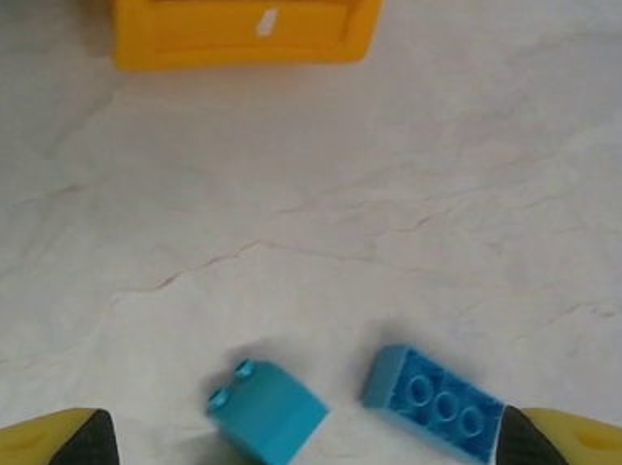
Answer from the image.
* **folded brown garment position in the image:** Not in frame.
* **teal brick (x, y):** <268, 408>
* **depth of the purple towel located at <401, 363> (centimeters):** Not in this picture.
